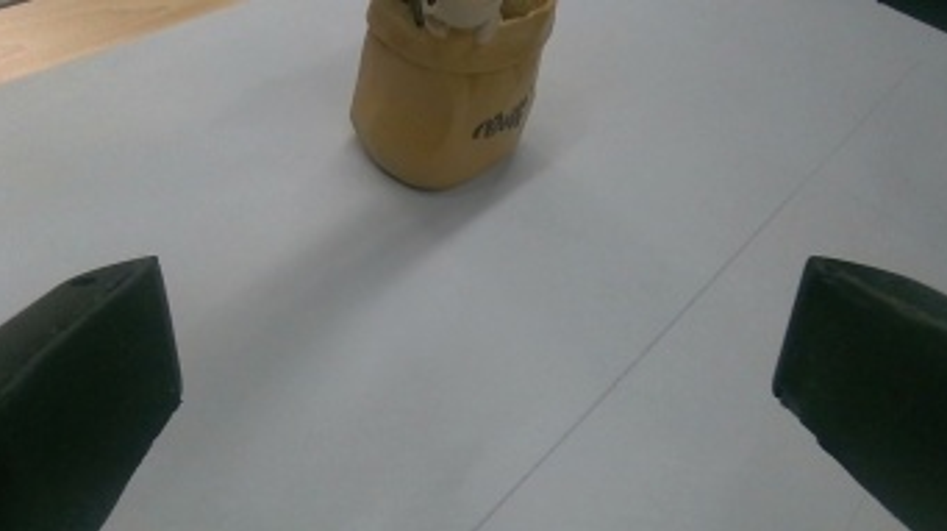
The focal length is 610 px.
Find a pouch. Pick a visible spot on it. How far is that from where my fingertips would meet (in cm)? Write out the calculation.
Where the fingertips would meet: at (465, 307), depth ≈ 10.8 cm
Pouch: at (448, 95), depth ≈ 23.8 cm
Ahead = object depth − fingertip depth = 23.8 − 10.8 = 13.0 cm
Right of the fingertips ≈ -0.1 cm
Down from the fingertips ≈ -9.0 cm
Total distance = √(ahead² + right² + down²) = √(13.0² + (-0.1)² + (-9.0)²) = 15.8 cm
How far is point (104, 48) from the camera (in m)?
0.34
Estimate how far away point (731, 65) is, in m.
0.38
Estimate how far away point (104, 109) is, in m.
0.28
